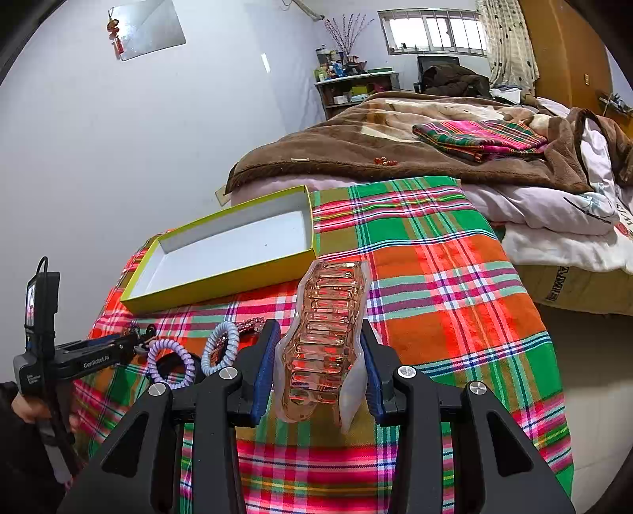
The box at column 221, row 276 is at a depth of 0.234 m.
The straight-line distance between the box at column 221, row 276 and the plaid cloth at column 435, row 276 is 0.205 m.
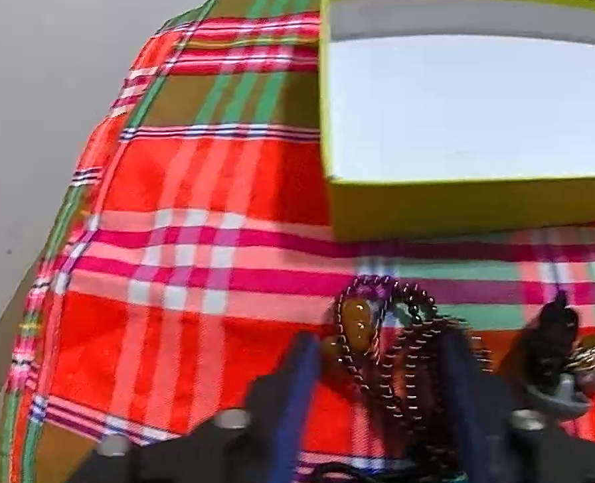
The empty yellow box at column 516, row 205 is at a depth of 0.119 m.
The straight-line distance between the point at column 33, row 265 and the empty yellow box at column 516, row 205 is 0.886 m.
